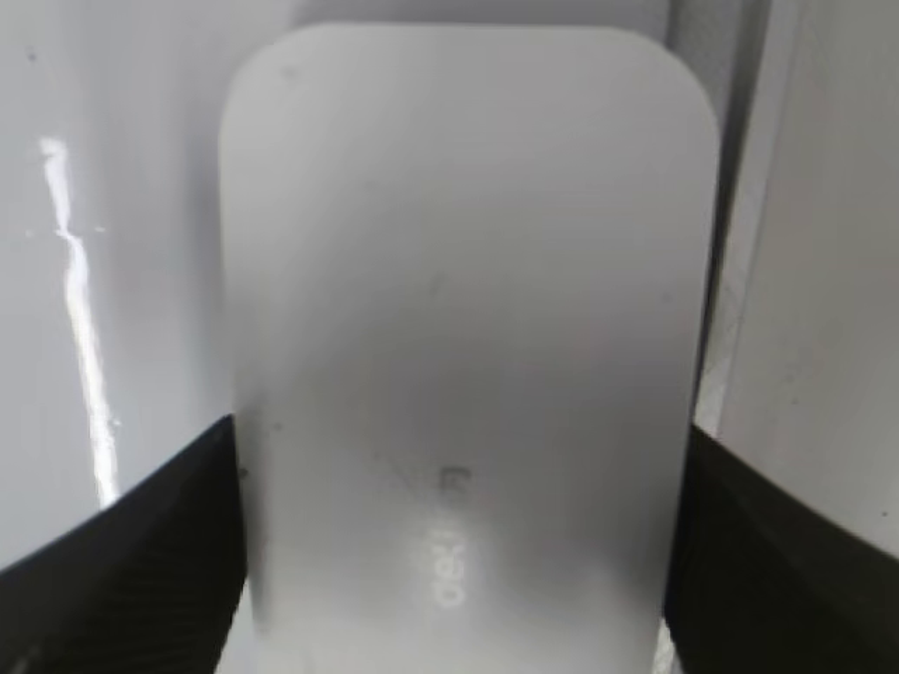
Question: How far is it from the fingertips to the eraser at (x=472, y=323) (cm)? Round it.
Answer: around 4 cm

